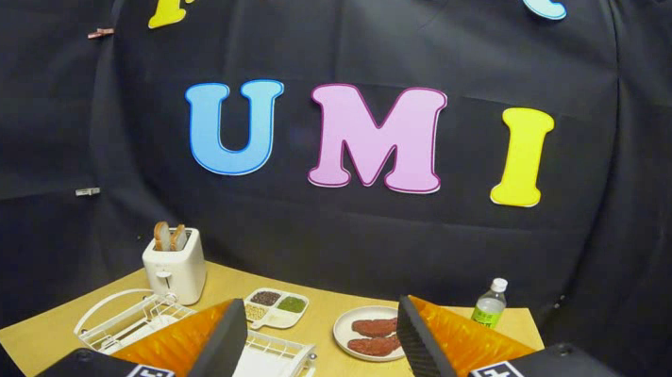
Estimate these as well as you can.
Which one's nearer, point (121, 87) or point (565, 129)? Of point (565, 129) and point (121, 87), the one nearer the lens is point (565, 129).
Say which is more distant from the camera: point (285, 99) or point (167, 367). Seen from the camera, of point (285, 99) and point (167, 367) the further one is point (285, 99).
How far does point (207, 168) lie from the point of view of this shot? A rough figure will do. The camera sees point (207, 168) at a depth of 88 cm.
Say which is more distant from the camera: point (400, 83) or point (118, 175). Of point (400, 83) and point (118, 175), the more distant from the viewpoint is point (118, 175).
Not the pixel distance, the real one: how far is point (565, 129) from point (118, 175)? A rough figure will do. The Euclidean distance from point (565, 129) to point (118, 175) measures 149 cm.
